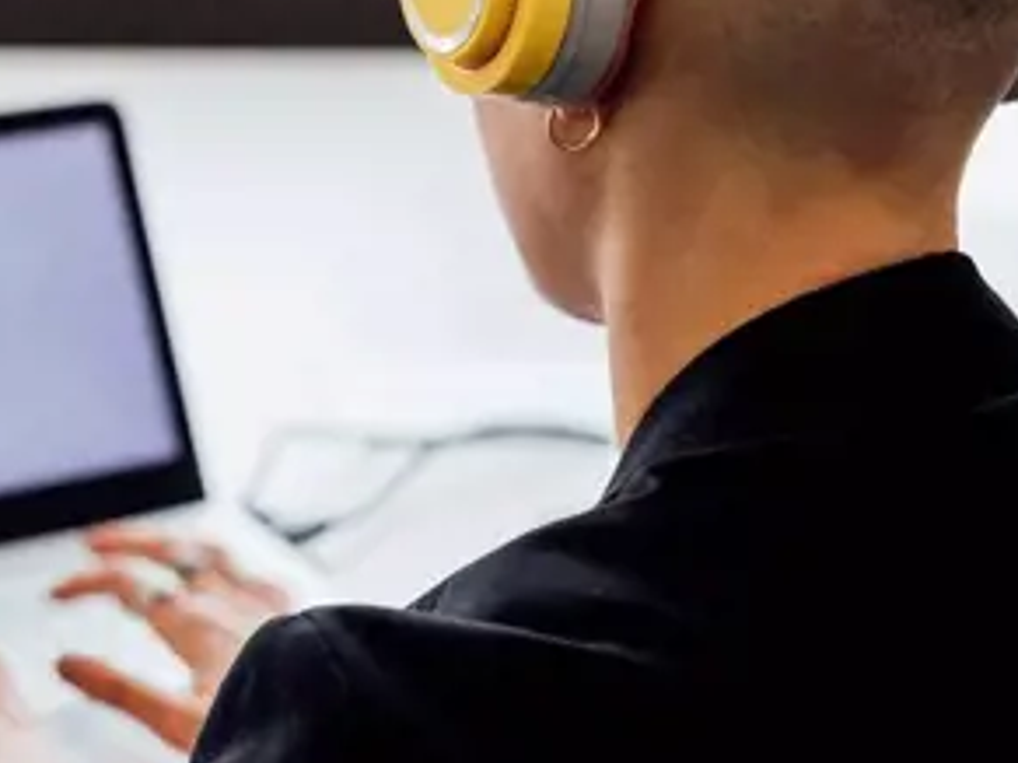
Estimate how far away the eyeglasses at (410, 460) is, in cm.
170.0
